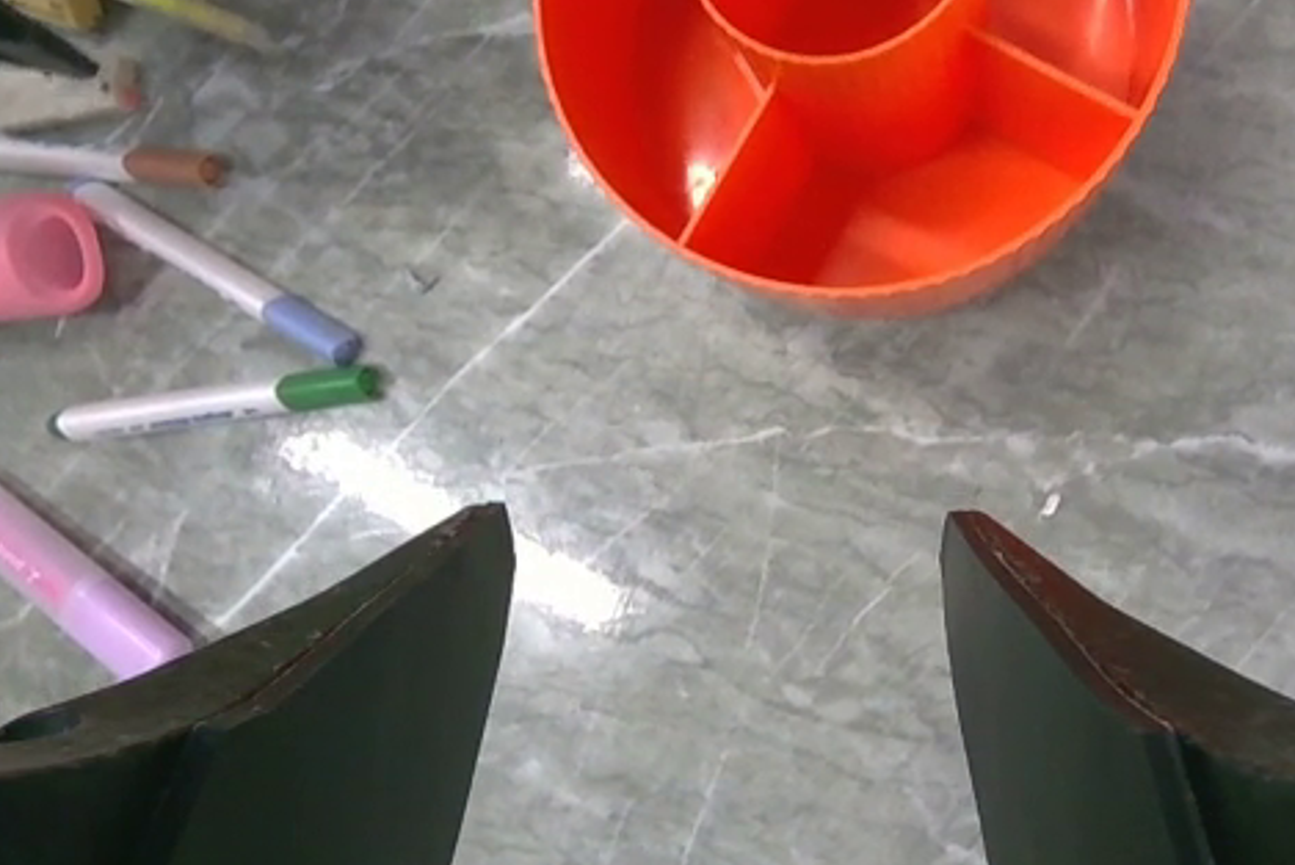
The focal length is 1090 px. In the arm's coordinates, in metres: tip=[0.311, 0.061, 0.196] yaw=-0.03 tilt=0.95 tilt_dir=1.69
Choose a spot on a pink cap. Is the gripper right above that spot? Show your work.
Pink cap: at (15, 258)
Spot straight below the gripper: (869, 495)
Gap right in the image: about -0.273 m
Gap up in the image: about 0.075 m
Image right, in the arm's axes = (cos(yaw), sin(yaw)) = (cos(-0.03), sin(-0.03)) = (1.000, -0.030)
Image up, in the arm's axes = (-sin(yaw), cos(yaw)) = (0.030, 1.000)
Move = gap right * image right + gap up * image up = -0.273 * (1.000, -0.030) + 0.075 * (0.030, 1.000) = (-0.271, 0.083) m
Target = tip + move = (0.311, 0.061) + (-0.271, 0.083) = (0.040, 0.144) m
Length of the move = sqrt((-0.271)^2 + 0.083^2) = 0.283 m
Lined up (within 0.02 m)? 0.283 >= 0.02, so no
